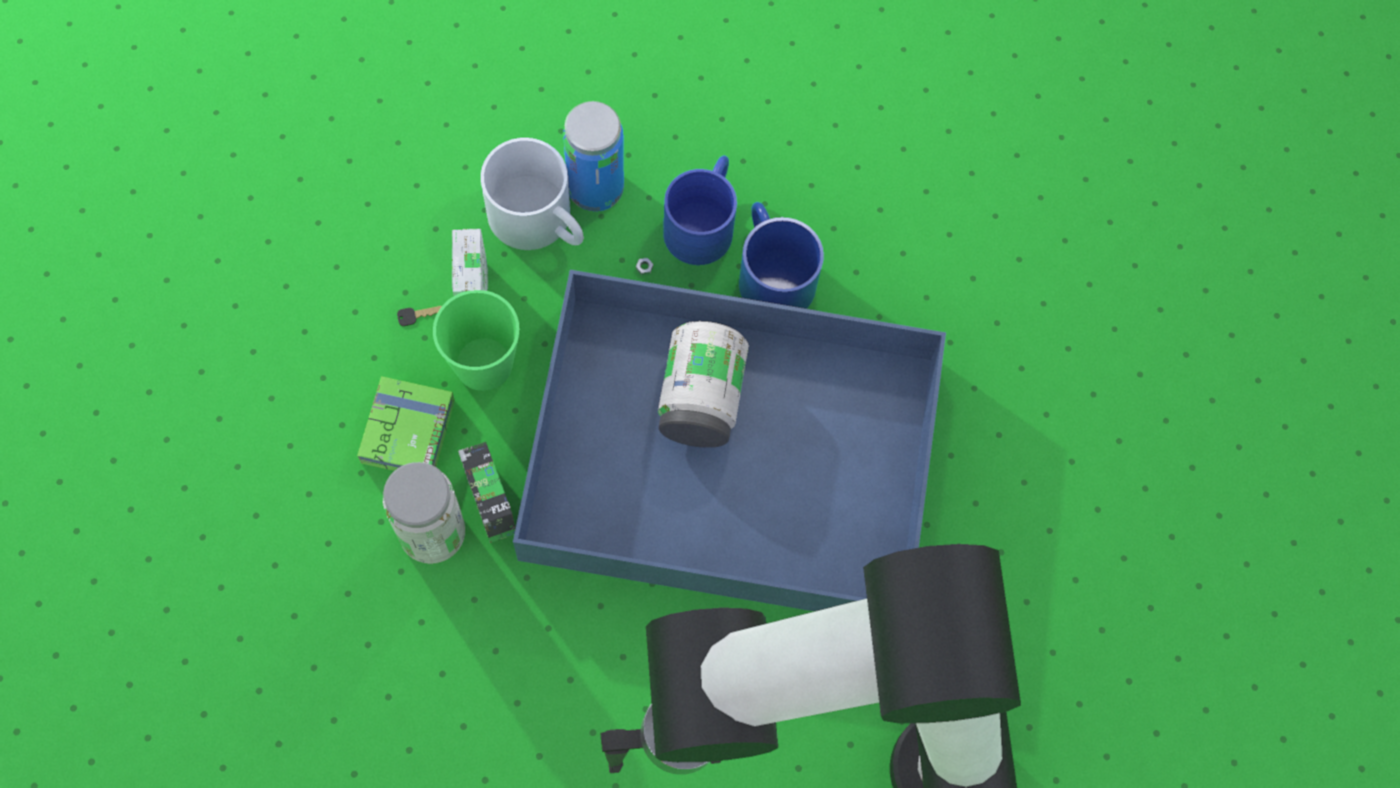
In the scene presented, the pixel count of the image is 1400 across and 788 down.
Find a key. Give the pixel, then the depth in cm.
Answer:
(413, 315), 191.4 cm

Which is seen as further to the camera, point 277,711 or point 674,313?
point 674,313

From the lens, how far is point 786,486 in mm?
1863

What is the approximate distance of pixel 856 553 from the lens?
1841 mm

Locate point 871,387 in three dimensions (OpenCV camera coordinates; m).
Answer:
(0.185, -0.007, 1.904)

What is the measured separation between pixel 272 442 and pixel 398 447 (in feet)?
0.458

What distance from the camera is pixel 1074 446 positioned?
1.893 m

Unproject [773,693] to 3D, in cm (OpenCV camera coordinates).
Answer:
(4.9, 20.1, 118.4)

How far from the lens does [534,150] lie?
1.915 meters

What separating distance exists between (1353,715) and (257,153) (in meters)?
1.317

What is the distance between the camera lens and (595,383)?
1.895 m

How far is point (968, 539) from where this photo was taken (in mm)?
1854

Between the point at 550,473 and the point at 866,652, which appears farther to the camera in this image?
the point at 550,473

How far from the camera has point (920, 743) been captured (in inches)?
65.41

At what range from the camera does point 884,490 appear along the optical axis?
1865 mm

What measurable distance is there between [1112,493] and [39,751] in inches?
44.31

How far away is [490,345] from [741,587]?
15.16 inches
